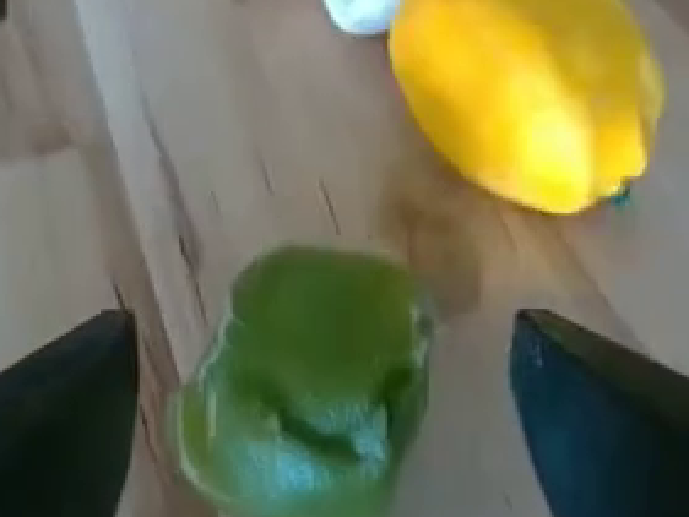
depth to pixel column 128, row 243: 18.1 cm
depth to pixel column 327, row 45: 21.8 cm
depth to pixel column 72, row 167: 19.1 cm
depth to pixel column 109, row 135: 19.6 cm
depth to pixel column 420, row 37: 17.7 cm
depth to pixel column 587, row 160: 16.9 cm
